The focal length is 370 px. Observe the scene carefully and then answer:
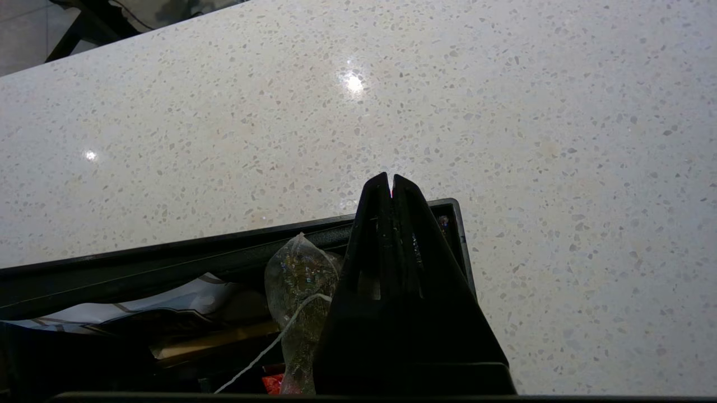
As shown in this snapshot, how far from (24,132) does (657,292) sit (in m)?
0.456

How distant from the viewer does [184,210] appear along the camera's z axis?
9.94 inches

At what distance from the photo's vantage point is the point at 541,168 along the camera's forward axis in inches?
9.10

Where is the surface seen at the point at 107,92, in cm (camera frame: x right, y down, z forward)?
(-19.7, -9.0, 28.0)

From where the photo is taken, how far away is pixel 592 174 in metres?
0.226

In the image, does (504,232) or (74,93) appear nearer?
(504,232)

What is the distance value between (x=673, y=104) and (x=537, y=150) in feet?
0.278

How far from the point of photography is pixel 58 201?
0.267 metres

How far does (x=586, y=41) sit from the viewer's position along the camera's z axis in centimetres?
23.6

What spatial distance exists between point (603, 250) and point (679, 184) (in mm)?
60

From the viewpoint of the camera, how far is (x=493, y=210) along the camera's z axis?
0.755 ft

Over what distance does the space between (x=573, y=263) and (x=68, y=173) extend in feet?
1.173

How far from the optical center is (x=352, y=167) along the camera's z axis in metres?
0.244

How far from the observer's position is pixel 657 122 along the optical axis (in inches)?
8.78

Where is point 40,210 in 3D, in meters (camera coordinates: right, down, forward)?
(-0.238, 0.002, 0.267)

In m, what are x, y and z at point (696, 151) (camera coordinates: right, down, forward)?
(0.202, -0.034, 0.217)

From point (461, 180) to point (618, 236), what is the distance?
0.098 metres

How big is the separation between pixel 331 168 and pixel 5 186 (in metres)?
0.255

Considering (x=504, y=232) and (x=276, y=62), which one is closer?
(x=504, y=232)

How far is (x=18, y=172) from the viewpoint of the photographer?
277 mm
